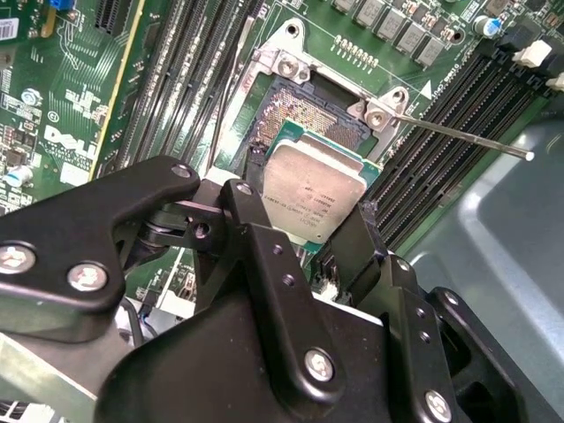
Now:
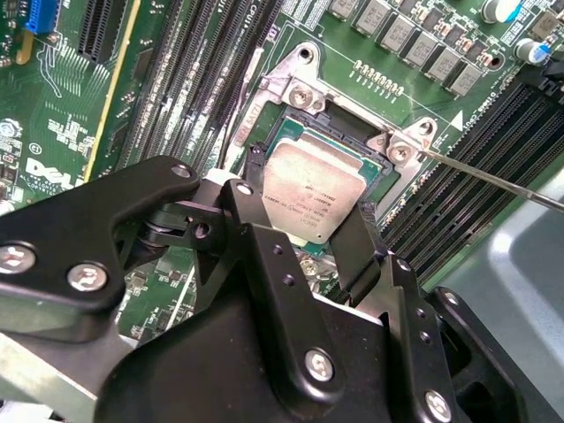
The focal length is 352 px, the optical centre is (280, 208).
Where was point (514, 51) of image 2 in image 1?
[472, 27]
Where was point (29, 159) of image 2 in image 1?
[47, 127]
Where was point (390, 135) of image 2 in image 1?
[367, 102]
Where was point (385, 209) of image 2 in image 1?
hidden
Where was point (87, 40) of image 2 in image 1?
[103, 15]
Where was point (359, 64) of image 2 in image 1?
[339, 38]
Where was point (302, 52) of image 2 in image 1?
[289, 28]
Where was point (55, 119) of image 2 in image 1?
[71, 89]
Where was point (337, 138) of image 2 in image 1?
[321, 105]
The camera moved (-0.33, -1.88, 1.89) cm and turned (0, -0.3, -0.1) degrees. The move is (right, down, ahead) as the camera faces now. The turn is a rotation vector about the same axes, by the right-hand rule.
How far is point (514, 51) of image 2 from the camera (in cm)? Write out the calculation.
Same point in image 1: (472, 27)
Lens distortion: small
With the camera's turn undone = (472, 27) rotated by (0, 0.3, 0.1) degrees = (475, 27)
Disparity in x = 475 - 514 = -39 px
Pixels from centre = 475 - 280 = 195 px
Depth = (focal length * move right - pixels from centre * move ahead) / disparity = (352 * (-0.33) - 195 * 1.89) / (-39) = (-116.16 - 368.55) / (-39) = -484.71 / (-39) = 12.4 cm
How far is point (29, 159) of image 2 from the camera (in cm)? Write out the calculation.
Same point in image 1: (47, 127)
Lens distortion: small
With the camera's turn undone = (47, 127) rotated by (0, 0.3, 0.1) degrees = (50, 127)
Disparity in y = 127 - 159 = -32 px
Pixels from centre = 127 - 208 = -81 px
Depth = (focal length * move down - pixels from centre * move ahead) / disparity = (352 * (-1.88) - (-81) * 1.89) / (-32) = (-661.76 - (-153.09)) / (-32) = -508.67 / (-32) = 15.9 cm
